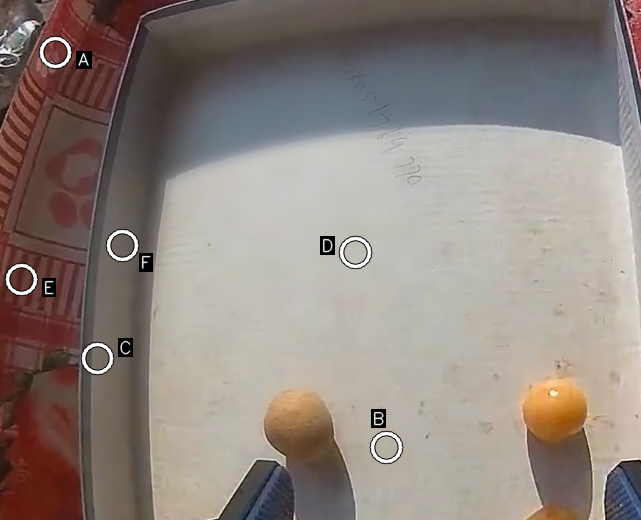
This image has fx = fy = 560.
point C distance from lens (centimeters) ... 21.0
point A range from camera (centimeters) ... 23.8
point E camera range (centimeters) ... 23.4
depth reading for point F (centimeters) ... 23.2
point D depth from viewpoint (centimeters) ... 21.5
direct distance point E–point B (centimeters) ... 17.7
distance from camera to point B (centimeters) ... 19.3
